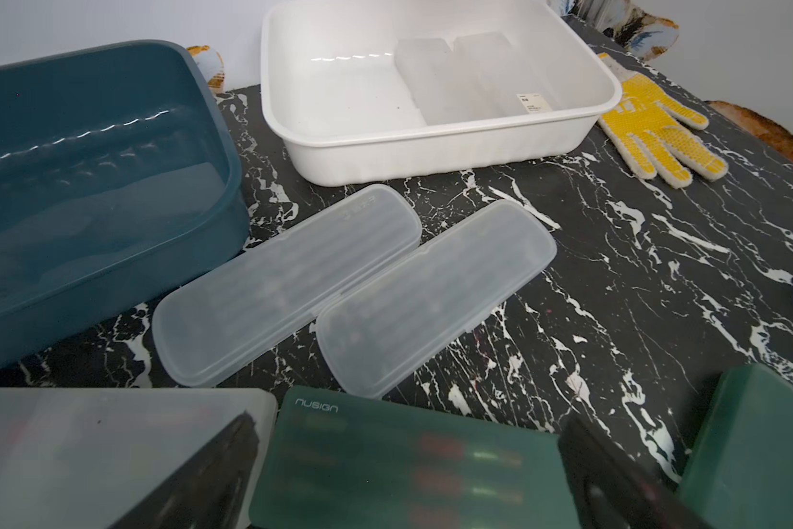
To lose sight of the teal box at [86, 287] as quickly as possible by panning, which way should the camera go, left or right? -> right
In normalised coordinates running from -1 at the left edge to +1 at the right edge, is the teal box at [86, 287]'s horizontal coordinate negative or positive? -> negative
